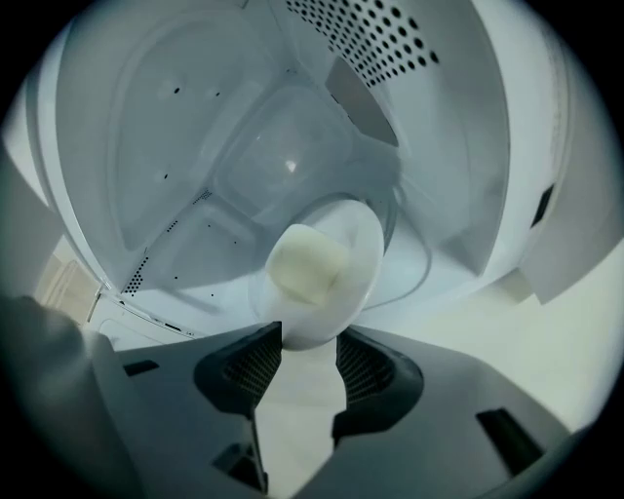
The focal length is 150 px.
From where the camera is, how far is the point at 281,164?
9.09 inches

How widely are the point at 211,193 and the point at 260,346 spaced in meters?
0.271

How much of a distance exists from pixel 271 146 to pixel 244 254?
0.202 m

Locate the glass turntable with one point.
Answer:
[414,258]

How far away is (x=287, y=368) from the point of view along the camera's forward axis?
6.50 inches

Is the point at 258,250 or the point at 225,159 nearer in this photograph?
the point at 225,159

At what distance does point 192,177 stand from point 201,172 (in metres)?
0.017

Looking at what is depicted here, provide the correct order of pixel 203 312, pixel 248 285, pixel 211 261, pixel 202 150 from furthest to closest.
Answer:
pixel 248 285 > pixel 211 261 > pixel 203 312 > pixel 202 150

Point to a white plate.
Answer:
(356,248)

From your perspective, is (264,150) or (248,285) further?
(248,285)

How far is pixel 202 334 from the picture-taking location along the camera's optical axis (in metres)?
0.166

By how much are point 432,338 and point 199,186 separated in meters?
0.348

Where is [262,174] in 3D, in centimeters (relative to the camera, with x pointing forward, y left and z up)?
(24.2, 9.0, 13.4)

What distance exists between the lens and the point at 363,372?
0.072 m

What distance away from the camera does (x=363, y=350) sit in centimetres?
7.3

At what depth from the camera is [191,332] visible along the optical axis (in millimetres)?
156

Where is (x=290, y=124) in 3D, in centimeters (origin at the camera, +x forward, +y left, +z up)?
(18.5, 3.5, 19.2)

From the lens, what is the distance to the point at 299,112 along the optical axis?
172 millimetres

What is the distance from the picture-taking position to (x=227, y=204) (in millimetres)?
259
